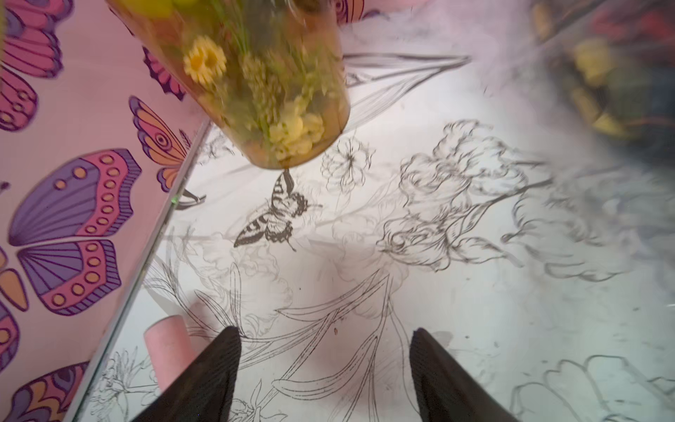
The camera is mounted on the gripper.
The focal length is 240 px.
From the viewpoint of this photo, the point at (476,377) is 13.6cm away.
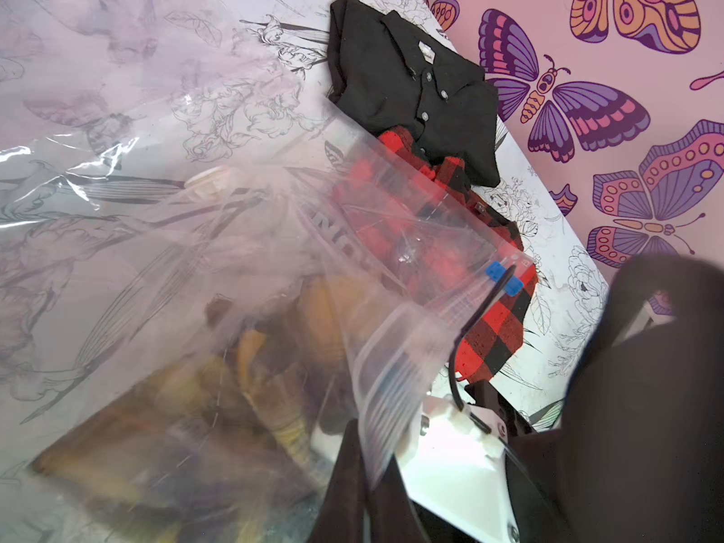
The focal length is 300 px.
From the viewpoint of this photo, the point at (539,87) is 52.6cm away.
